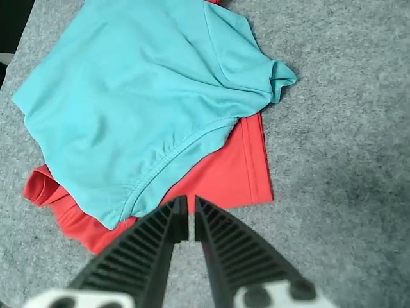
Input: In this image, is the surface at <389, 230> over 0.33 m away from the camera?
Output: No.
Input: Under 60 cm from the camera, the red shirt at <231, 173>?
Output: Yes.
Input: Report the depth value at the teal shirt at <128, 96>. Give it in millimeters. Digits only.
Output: 297
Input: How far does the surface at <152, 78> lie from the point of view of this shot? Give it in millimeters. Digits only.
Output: 288
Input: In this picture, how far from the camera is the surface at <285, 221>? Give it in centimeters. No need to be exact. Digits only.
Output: 24
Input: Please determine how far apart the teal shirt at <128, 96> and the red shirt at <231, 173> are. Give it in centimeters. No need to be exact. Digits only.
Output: 13
